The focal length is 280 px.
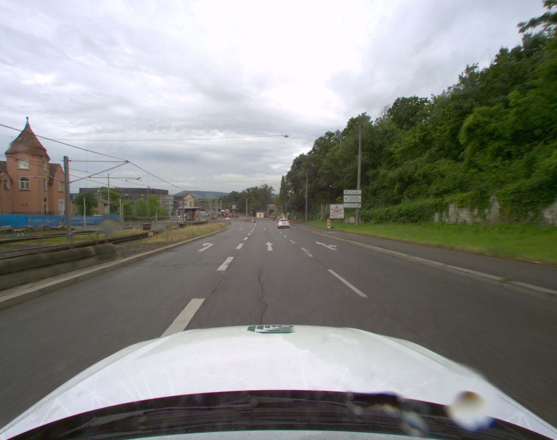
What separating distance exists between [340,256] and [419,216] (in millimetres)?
14601

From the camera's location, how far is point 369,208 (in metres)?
37.1

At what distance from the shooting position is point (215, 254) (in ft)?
39.8

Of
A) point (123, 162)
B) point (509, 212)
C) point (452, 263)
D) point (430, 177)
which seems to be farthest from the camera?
point (430, 177)

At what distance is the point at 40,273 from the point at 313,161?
233 ft

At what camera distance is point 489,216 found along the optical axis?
16.4 meters

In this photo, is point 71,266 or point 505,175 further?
point 505,175

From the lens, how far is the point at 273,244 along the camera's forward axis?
17.4 meters

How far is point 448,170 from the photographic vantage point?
2181 centimetres

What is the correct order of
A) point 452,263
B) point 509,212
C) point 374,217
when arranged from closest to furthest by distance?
point 452,263 → point 509,212 → point 374,217

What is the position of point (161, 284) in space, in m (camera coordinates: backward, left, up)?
(-6.58, 2.77, -1.49)

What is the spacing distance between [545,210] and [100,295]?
1752 cm

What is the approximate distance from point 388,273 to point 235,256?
602 centimetres

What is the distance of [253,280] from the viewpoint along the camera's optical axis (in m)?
7.02

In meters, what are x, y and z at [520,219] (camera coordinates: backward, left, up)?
(-14.51, -11.86, 0.02)

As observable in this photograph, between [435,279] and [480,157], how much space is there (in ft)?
49.4

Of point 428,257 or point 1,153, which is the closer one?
point 428,257

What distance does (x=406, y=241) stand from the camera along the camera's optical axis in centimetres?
1579

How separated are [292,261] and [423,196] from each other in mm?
19113

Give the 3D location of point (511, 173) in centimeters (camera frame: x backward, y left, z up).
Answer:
(-1659, -1312, 261)

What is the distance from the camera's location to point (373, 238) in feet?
62.3

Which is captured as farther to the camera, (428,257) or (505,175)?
(505,175)

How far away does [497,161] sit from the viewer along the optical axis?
712 inches
